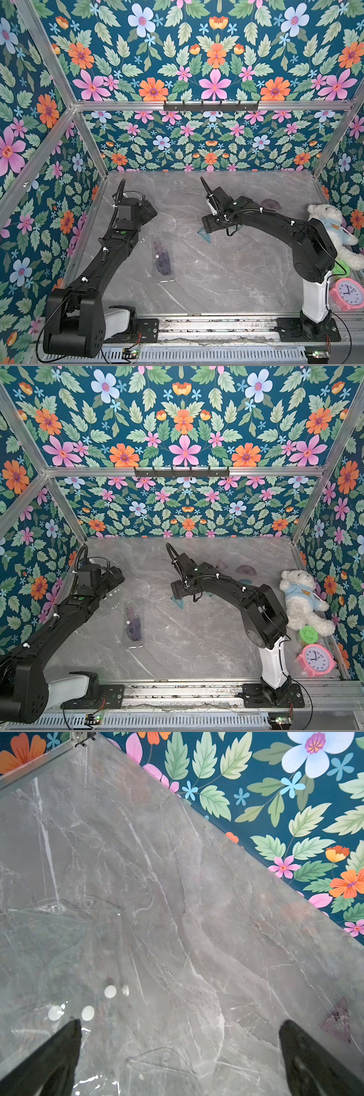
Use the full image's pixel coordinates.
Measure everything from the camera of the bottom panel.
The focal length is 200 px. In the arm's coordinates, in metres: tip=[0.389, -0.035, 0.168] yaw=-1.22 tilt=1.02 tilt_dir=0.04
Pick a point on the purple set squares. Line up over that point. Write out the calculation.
Purple set squares: at (339, 1021)
Where the gripper would land: (120, 1029)
Offset right in the image ≈ 0.382 m
Offset up in the image ≈ 0.009 m
Image right, in the arm's axes = (cos(yaw), sin(yaw)) = (cos(-1.22), sin(-1.22)) = (0.344, -0.939)
Image up, in the arm's axes = (-sin(yaw), cos(yaw)) = (0.939, 0.344)
Move = offset right * image right + offset up * image up = 0.382 * (0.344, -0.939) + 0.009 * (0.939, 0.344) = (0.140, -0.356) m
New position = tip + move = (0.389, -0.035) + (0.140, -0.356) = (0.529, -0.391) m
Length of the move = sqrt(0.140^2 + (-0.356)^2) = 0.383 m
Lined up before moving (within 0.02 m)? 0.383 >= 0.02, so no
